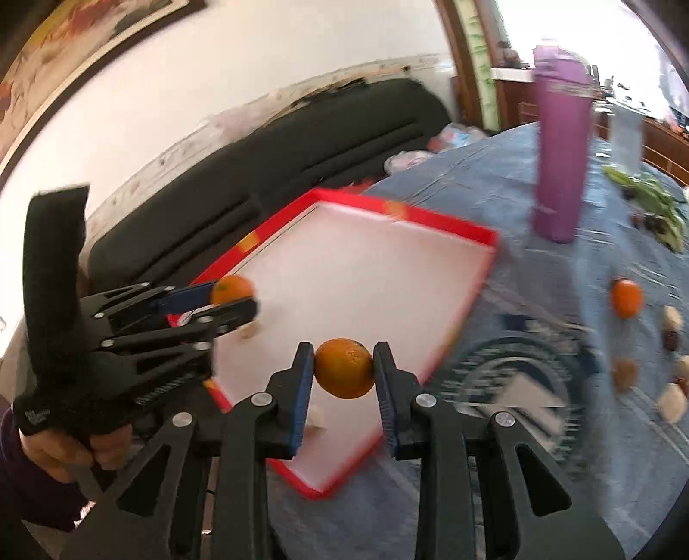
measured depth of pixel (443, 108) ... 104 cm
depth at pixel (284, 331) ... 23 cm
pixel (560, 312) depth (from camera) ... 16 cm
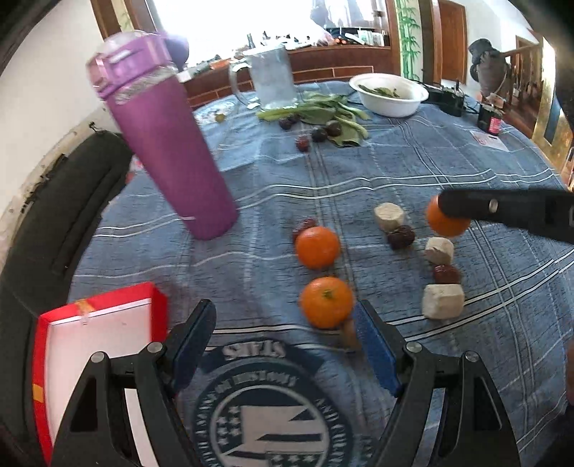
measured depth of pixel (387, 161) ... 24 cm
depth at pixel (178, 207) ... 19 cm
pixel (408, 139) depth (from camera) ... 26 cm
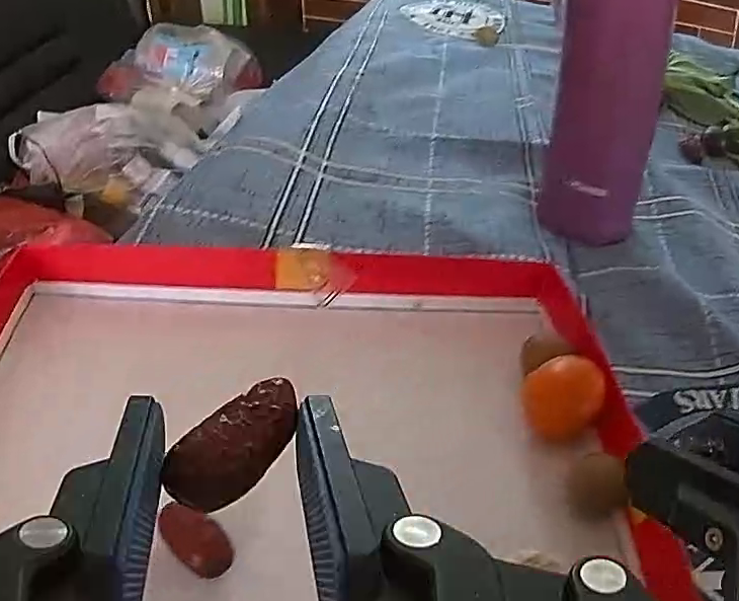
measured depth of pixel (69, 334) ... 26 cm
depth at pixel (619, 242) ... 36 cm
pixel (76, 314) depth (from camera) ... 27 cm
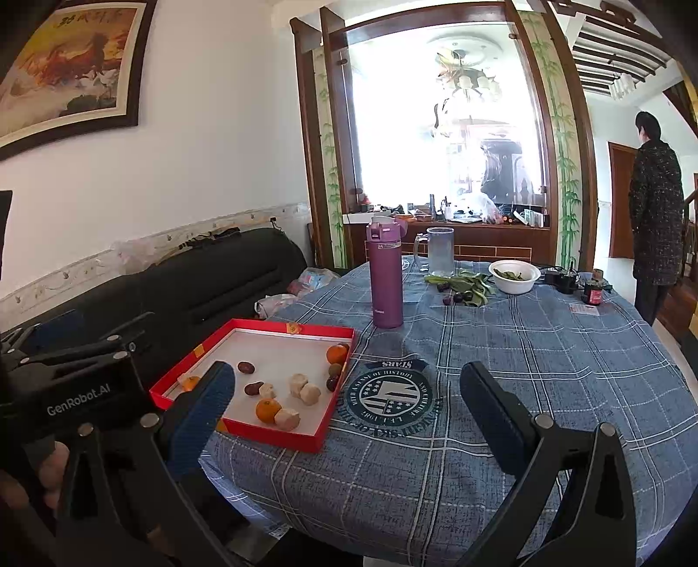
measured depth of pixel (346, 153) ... 158 cm
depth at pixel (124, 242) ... 83 cm
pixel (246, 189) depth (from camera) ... 153 cm
